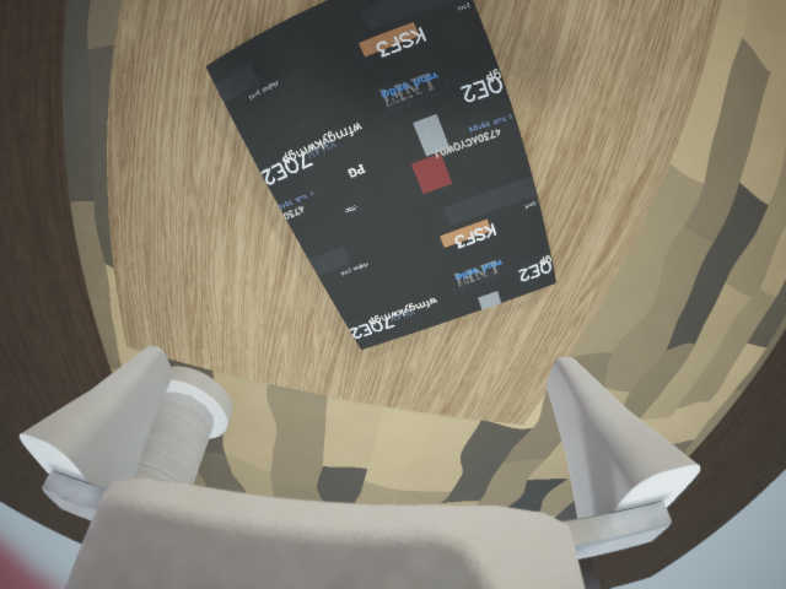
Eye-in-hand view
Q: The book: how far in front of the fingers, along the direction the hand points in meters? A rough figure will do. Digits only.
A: 0.17
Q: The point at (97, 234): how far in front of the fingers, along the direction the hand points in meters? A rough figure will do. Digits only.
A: 0.18
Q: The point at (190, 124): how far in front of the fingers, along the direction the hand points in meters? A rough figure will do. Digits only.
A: 0.18
